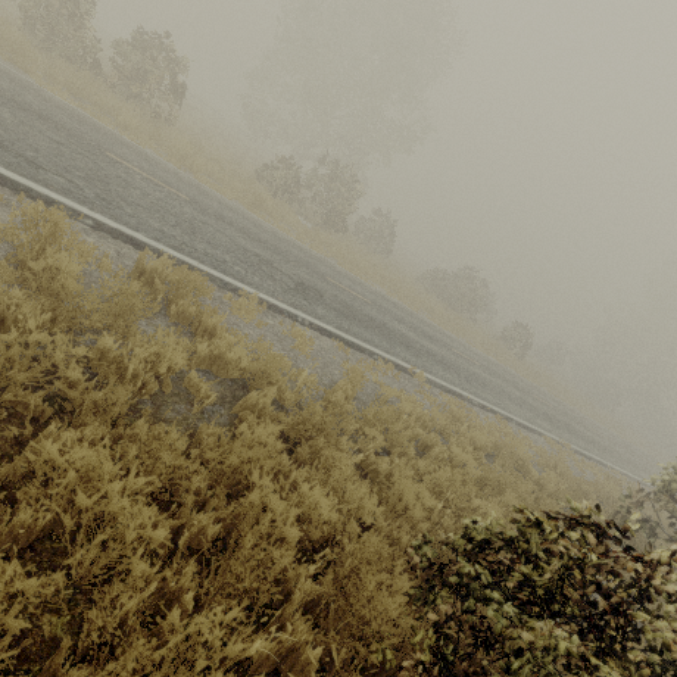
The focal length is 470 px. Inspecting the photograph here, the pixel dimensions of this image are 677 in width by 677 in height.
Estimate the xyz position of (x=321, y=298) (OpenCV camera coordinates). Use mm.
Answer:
(-353, -940, 11001)

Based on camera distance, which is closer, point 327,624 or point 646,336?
point 327,624

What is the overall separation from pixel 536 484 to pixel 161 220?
8.82 meters

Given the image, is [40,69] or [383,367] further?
[40,69]

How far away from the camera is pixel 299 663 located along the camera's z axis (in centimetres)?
311

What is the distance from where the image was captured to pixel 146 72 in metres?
17.8

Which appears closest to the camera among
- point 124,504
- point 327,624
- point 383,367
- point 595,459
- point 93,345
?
point 124,504

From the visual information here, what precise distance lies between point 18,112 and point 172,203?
2749mm

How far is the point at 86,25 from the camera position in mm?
16270

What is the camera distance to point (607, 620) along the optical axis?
303 cm

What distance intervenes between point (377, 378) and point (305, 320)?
180 centimetres

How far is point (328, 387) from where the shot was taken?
290 inches

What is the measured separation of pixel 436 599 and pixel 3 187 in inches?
272

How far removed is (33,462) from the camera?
3090 mm

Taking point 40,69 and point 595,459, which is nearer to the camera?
point 40,69

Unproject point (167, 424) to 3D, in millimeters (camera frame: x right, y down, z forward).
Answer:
(-1597, 812, 4569)

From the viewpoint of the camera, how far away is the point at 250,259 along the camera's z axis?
32.7ft

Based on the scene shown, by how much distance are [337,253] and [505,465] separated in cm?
1223

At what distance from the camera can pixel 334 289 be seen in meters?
12.6

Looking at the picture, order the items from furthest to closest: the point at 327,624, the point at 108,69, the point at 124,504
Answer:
the point at 108,69, the point at 327,624, the point at 124,504

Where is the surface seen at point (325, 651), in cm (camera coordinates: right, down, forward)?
(-8, 217, 327)
